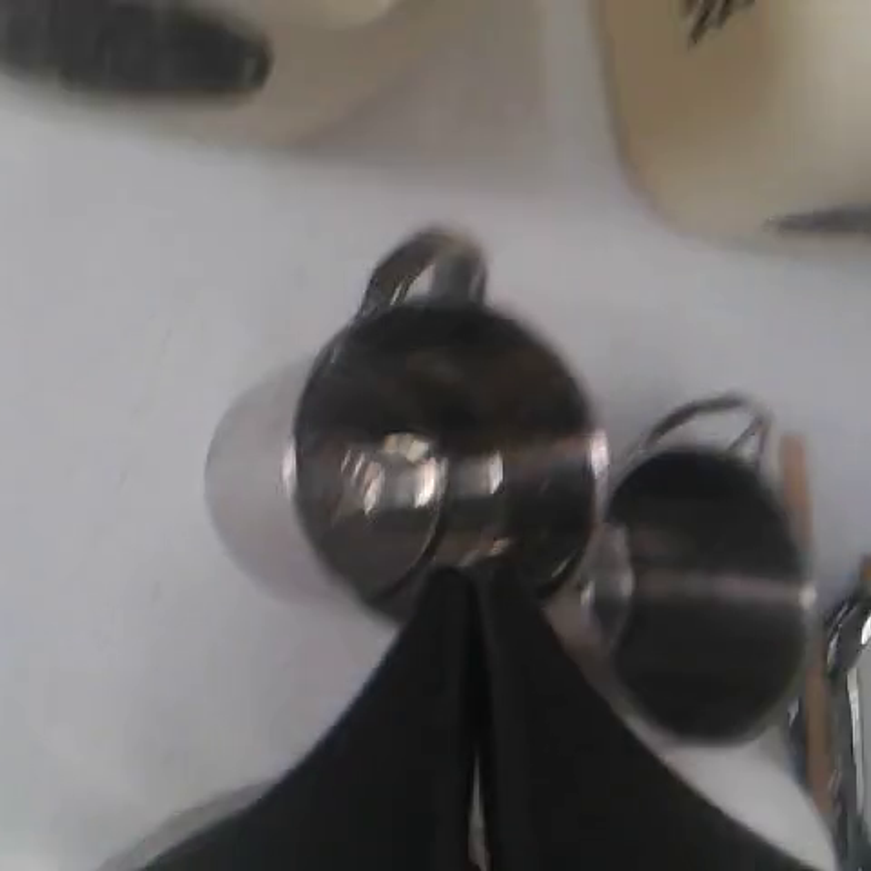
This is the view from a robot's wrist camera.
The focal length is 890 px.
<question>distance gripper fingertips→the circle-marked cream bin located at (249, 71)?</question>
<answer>Something like 0.168 meters.</answer>
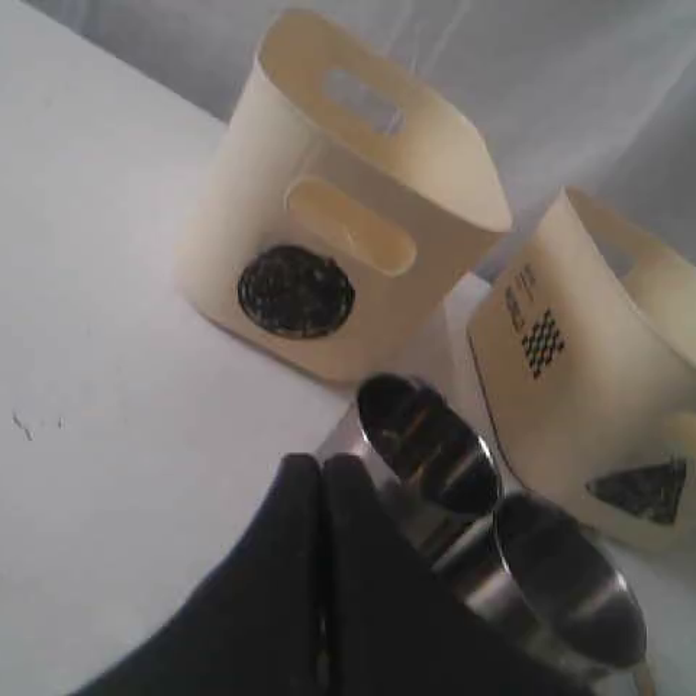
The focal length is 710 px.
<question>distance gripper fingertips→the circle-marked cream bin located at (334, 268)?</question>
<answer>Something like 0.299 meters.</answer>
